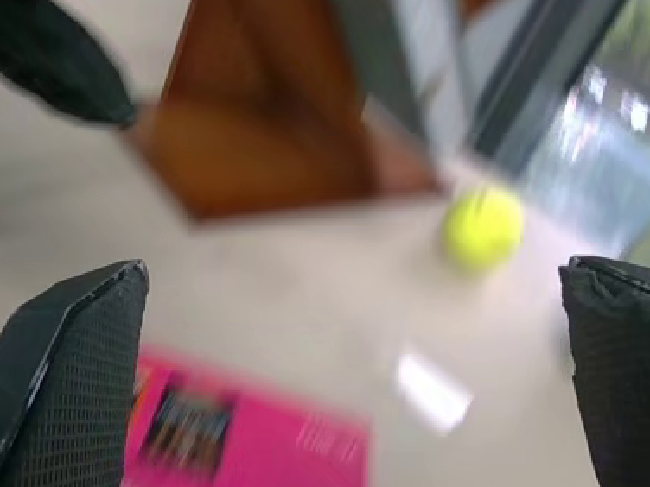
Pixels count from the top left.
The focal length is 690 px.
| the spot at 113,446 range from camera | 0.09 meters. |
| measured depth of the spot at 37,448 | 0.06 meters. |
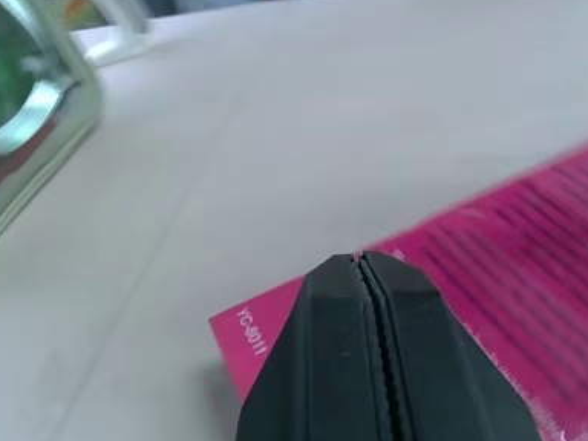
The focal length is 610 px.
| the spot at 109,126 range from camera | 0.53 meters. |
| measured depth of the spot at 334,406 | 0.06 meters. |
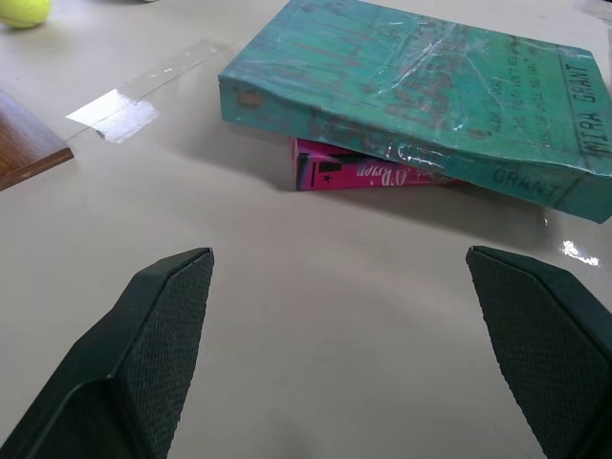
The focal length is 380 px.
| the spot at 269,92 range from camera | 0.20 meters. |
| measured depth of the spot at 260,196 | 0.21 meters. |
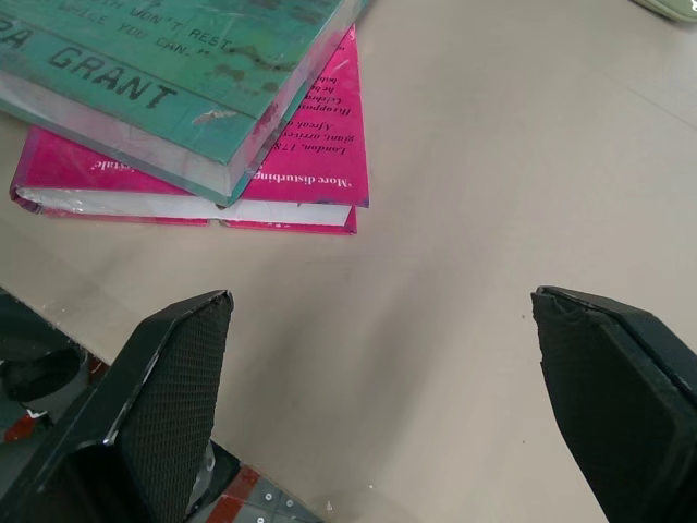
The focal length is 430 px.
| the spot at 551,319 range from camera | 0.09 meters. |
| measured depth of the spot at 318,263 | 0.21 meters. |
